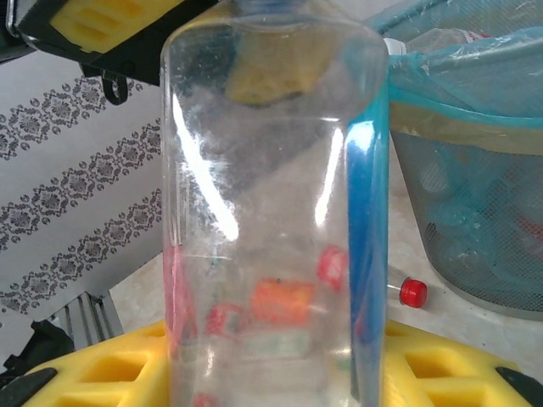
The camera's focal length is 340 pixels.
What distance separates pixel (398,104) from pixel (521,185)?
(a) 11.1 centimeters
(b) 5.9 centimeters
(a) 11.1 centimeters

Taking 10 centimeters as the threshold, is pixel (521,185) beyond it from the camera?
(a) No
(b) Yes
(b) Yes

Camera-wise, pixel (268,197) or pixel (398,104), which is closer?
(a) pixel (398,104)
(b) pixel (268,197)
(b) pixel (268,197)

dist pixel (314,178) to pixel (93,170)?
(a) 36.7 centimeters
(b) 18.8 centimeters
(c) 71.4 centimeters
(c) 71.4 centimeters

How far does pixel (287,322) lie from the point of view of this shot?
(a) 1.2 centimeters
(b) 2.1 centimeters
(c) 3.8 centimeters
(d) 6.9 centimeters
(d) 6.9 centimeters

How far does pixel (314,178) lie from the point of view of this shot?
(a) 7.3 centimeters
(b) 20.5 centimeters
(c) 12.2 centimeters
(d) 4.4 centimeters
(a) 7.3 centimeters

Based on this photo, what's the distance between pixel (287,322) and pixel (268,197)?
(a) 1.3 centimeters
(b) 2.7 centimeters
(b) 2.7 centimeters

